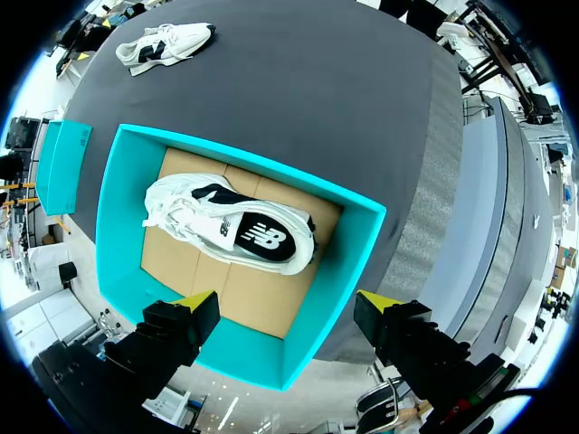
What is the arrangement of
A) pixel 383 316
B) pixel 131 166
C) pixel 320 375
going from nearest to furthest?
1. pixel 383 316
2. pixel 131 166
3. pixel 320 375

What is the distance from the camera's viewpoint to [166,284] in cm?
33.2

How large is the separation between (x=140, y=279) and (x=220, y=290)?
0.186 meters

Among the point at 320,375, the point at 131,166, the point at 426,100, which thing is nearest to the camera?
the point at 131,166

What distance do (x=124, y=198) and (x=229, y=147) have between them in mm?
235

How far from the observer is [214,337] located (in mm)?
273

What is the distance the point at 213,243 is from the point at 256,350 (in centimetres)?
21.3

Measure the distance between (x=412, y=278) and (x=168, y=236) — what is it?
50.4 cm

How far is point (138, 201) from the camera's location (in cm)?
28.0

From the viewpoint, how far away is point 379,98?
0.289m

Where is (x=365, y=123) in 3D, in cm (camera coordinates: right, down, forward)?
(14.2, -17.9, 29.6)

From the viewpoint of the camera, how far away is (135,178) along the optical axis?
25.0 centimetres

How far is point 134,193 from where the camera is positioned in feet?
0.852

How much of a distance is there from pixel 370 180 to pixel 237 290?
31.1 cm

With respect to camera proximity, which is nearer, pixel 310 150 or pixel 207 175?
pixel 207 175

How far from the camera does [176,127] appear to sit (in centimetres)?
30.5

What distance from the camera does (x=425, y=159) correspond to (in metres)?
0.300

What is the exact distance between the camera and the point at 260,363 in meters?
0.252

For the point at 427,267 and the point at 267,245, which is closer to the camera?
the point at 267,245

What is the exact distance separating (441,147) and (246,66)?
17.64 inches

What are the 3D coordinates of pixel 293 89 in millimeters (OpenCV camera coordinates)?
(10, -245, 293)

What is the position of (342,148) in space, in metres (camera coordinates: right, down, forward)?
(0.093, -0.125, 0.303)

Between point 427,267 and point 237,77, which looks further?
point 427,267
